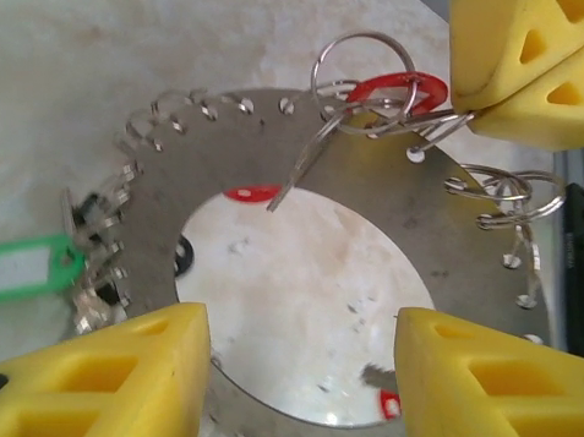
For the green tag to be centred across the width of the image, it must move to the right.
The photo shows the grey metal disc, relative to the green tag, on the right.
